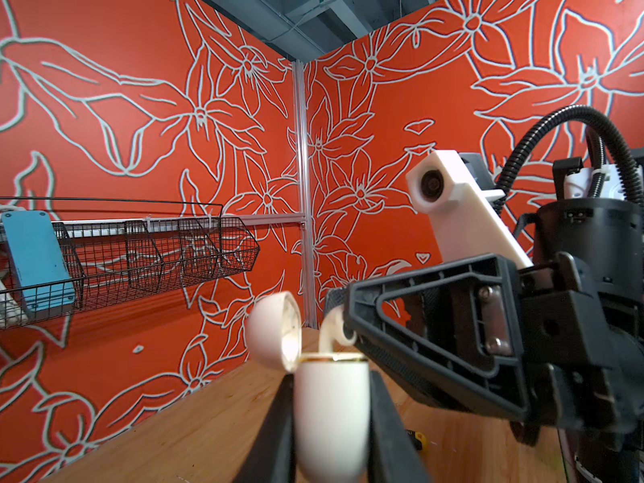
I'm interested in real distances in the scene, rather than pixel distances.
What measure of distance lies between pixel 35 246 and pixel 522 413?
1.937 ft

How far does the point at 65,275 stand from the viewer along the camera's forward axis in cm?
41.7

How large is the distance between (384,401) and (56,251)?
21.45 inches

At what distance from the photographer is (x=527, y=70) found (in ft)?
2.07

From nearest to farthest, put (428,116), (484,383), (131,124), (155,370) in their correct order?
(484,383)
(131,124)
(155,370)
(428,116)

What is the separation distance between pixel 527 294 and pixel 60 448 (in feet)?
2.52

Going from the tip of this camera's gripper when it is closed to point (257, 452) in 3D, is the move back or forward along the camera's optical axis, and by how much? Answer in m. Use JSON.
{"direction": "back", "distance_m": 0.031}

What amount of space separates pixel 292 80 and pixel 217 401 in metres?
0.99

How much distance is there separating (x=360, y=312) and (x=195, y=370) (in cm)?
75.8

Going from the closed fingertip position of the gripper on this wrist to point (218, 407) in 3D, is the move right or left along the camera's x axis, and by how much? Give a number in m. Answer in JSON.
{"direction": "left", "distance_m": 0.230}

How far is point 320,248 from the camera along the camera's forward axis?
1.05 meters

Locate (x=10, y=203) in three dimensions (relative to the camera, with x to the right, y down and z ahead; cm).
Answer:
(-50.9, -5.8, 45.4)

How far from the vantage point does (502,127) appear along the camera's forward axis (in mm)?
674

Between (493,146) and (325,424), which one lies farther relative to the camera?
(493,146)

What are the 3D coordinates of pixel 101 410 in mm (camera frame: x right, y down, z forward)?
(-441, 317, 565)

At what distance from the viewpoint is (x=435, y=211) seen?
0.589ft

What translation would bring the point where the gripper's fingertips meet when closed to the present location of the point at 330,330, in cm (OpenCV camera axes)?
(0.2, -1.3, 2.0)

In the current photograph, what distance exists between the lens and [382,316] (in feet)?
0.36

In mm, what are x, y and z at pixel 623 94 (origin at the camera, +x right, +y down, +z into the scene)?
(639, -291, 544)

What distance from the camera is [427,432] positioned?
506 millimetres

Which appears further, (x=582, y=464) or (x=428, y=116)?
(x=428, y=116)

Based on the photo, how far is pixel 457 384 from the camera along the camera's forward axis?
0.11 meters

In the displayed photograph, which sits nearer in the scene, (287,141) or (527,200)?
(527,200)

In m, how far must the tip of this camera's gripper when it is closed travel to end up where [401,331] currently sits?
0.04

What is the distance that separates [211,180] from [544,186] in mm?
849

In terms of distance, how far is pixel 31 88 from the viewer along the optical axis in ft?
1.53

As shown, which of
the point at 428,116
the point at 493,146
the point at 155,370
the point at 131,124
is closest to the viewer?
the point at 131,124
